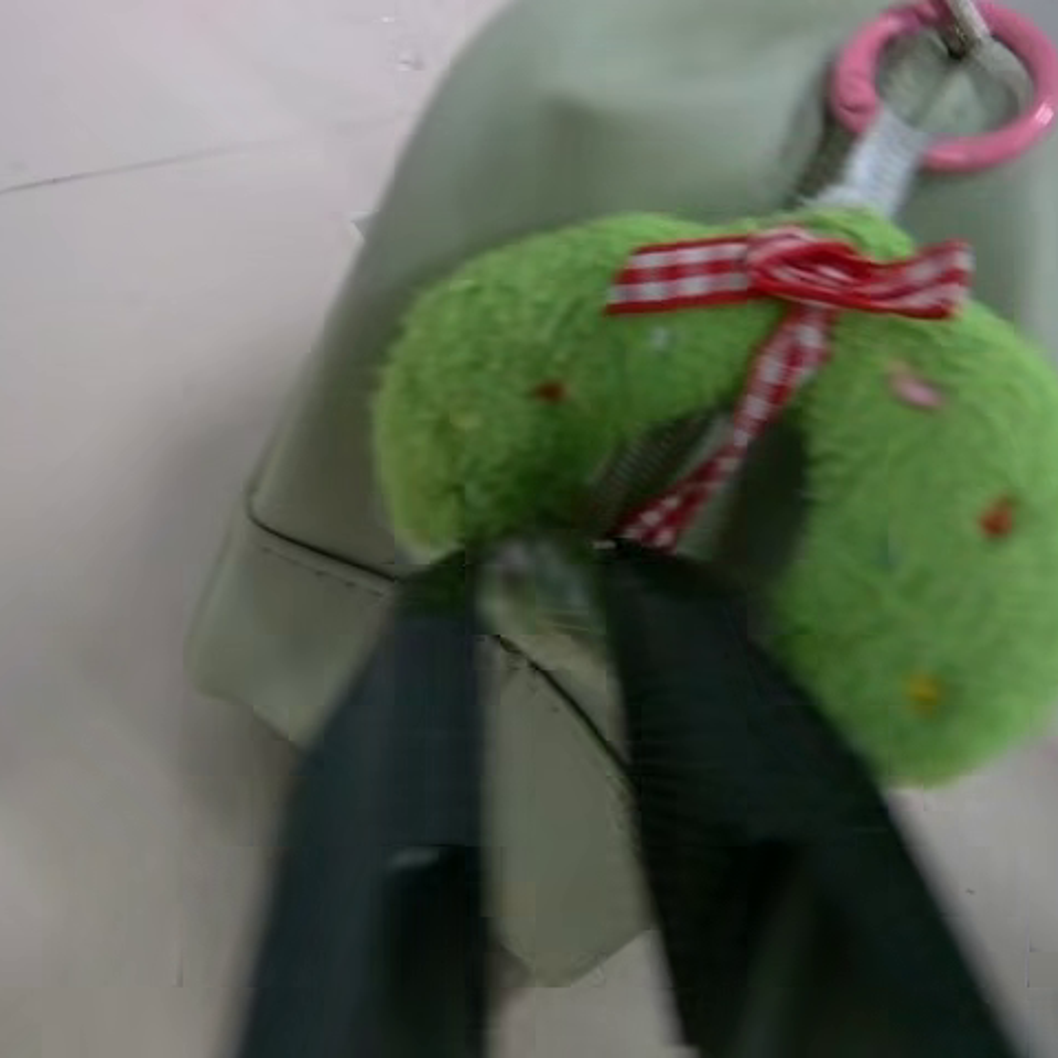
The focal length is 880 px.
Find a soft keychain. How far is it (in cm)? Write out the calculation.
Location: (946, 594)
Edges: (680, 220), (995, 753)
Apparent size = sqrt((995 - 680)^2 + (753 - 220)^2) = 619 px
True size ≈ 6.1 cm
Distance = focal length * true size / apparent size = 880 * 6.1 / 619 = 8.7 cm
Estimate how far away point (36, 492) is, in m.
0.20
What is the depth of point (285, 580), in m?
0.14
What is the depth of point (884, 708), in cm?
8.3
